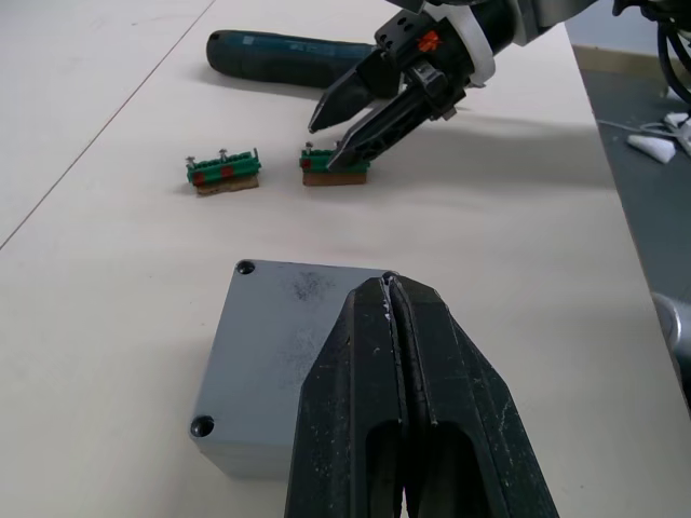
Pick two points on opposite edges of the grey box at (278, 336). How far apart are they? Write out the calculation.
Actual size ≈ 8.6 cm
Edges: (218, 465), (312, 266)
Size in the image = √((312 - 218)² + (465 - 266)²) = 220 px
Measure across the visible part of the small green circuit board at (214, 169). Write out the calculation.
Actual size ≈ 4.8 cm
Edges: (186, 173), (259, 163)
Size in the image = √((259 - 186)² + (173 - 163)²) = 74 px
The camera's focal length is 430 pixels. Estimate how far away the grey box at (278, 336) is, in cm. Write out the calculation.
Depth = focal length × actual size / size in the image = 430 × 8.6 / 220 = 16.8 cm
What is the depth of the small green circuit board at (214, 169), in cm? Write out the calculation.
Depth = focal length × actual size / size in the image = 430 × 4.8 / 74 = 27.9 cm
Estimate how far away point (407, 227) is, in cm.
27.8
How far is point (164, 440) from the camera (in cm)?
19.0
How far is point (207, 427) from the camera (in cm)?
14.8
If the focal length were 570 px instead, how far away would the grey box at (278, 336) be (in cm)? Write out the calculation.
Depth = focal length × actual size / size in the image = 570 × 8.6 / 220 = 22.3 cm
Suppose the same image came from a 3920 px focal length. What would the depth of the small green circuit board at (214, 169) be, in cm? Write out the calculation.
Depth = focal length × actual size / size in the image = 3920 × 4.8 / 74 = 254.3 cm
